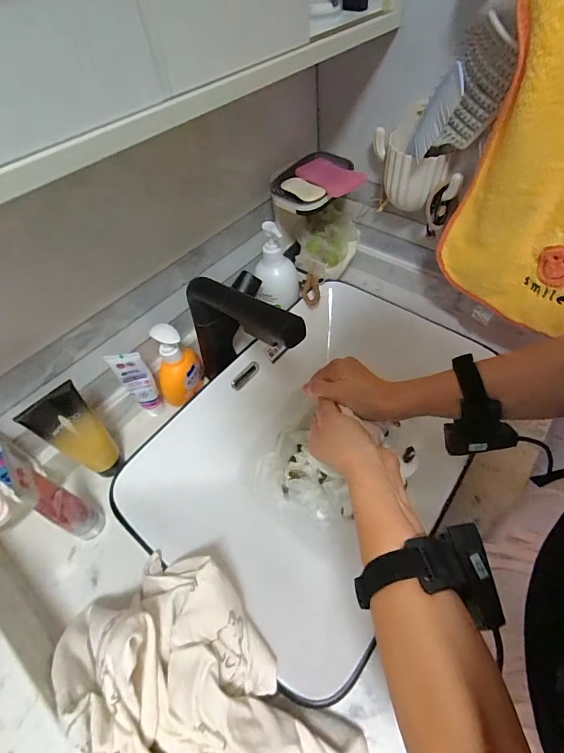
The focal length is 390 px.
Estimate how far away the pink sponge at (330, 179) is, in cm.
56.8
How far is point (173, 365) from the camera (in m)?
0.52
